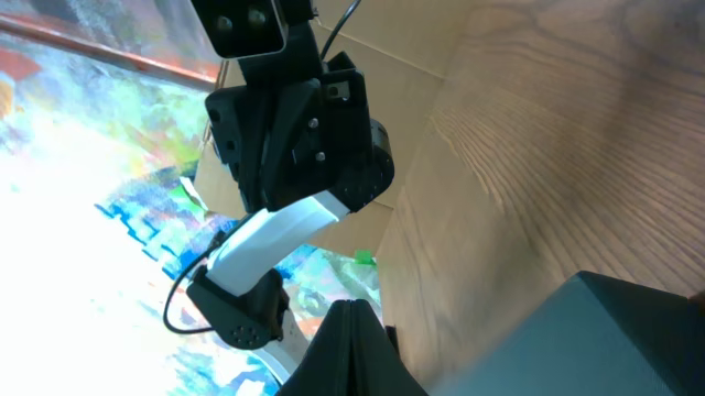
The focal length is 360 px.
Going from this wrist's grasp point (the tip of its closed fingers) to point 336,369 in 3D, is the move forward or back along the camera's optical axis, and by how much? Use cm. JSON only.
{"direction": "back", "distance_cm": 3.1}

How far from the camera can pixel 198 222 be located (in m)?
1.11

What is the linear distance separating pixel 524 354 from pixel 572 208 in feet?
0.58

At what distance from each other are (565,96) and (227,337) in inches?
18.96

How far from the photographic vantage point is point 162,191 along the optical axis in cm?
106.7

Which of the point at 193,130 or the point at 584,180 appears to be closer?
the point at 584,180

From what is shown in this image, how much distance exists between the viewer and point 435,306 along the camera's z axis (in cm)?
61.4

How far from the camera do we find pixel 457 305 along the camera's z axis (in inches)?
21.30

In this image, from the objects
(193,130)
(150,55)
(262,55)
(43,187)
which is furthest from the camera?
(43,187)

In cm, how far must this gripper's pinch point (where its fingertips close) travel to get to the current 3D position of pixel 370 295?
115.5

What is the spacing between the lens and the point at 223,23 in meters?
0.19

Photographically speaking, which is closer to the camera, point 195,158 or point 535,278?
point 535,278

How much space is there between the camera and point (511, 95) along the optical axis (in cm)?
53.9

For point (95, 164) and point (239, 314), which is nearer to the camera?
point (239, 314)

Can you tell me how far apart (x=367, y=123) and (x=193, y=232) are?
3.426ft

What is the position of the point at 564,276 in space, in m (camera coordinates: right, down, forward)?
(0.210, 0.079, 0.346)

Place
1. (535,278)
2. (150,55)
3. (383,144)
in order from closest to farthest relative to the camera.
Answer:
(383,144) < (535,278) < (150,55)

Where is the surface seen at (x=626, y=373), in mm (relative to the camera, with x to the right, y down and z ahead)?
(143, 91, 182)

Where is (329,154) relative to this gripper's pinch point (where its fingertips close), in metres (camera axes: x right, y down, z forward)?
(-0.012, -0.061, 0.129)

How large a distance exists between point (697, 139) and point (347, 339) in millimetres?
319

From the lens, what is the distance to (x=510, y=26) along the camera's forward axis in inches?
23.53

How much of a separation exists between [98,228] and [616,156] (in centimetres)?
132.4

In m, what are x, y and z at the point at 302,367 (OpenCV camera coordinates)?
(-0.009, 0.031, 0.065)

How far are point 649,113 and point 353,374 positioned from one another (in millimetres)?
358

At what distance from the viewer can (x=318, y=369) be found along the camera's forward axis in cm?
6.4

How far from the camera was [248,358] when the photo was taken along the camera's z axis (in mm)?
1371

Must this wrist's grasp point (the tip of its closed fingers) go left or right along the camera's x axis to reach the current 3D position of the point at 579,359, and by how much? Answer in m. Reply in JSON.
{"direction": "right", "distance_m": 0.138}
